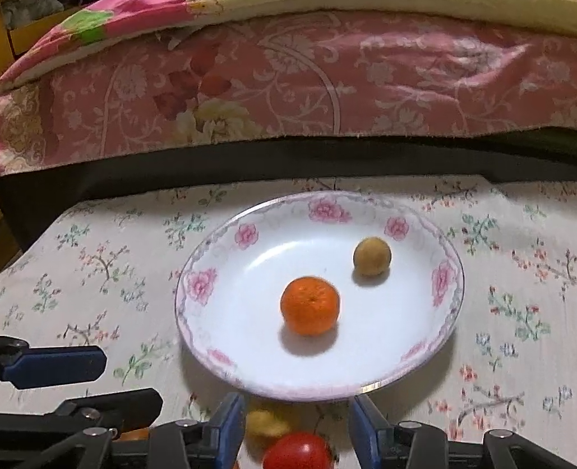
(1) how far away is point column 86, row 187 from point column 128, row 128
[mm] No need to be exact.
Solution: around 97 mm
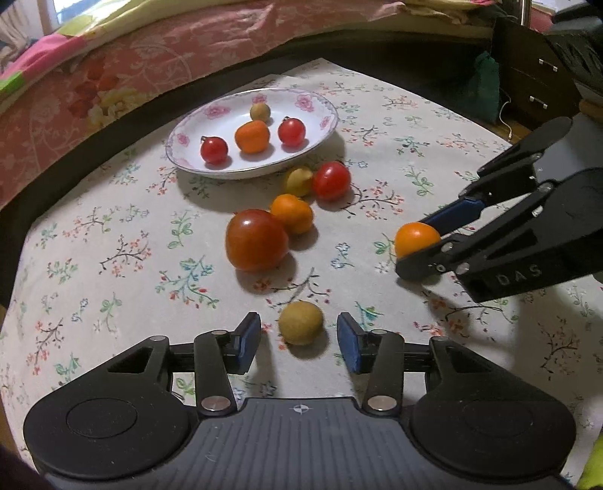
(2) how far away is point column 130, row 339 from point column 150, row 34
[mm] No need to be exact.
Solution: around 370 mm
